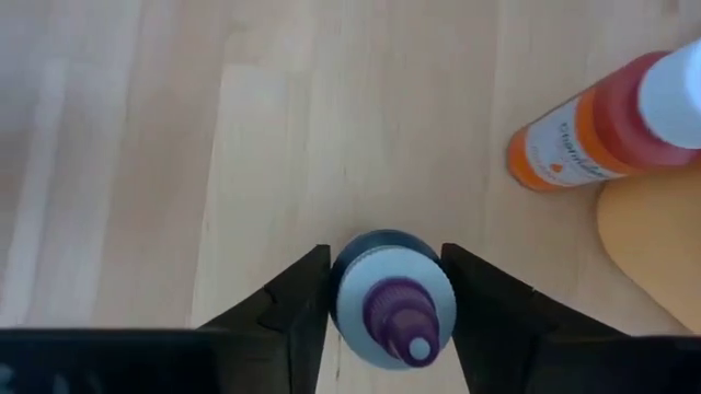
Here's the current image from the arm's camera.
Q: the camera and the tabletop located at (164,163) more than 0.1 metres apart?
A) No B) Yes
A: B
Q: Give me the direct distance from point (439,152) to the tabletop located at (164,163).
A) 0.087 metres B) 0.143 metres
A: B
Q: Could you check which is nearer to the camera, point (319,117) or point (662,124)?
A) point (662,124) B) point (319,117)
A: A
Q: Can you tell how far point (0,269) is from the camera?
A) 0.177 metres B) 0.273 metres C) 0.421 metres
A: A
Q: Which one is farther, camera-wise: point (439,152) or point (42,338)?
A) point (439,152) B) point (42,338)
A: A
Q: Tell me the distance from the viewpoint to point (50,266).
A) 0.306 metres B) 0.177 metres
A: B
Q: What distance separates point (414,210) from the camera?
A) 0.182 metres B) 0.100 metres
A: A
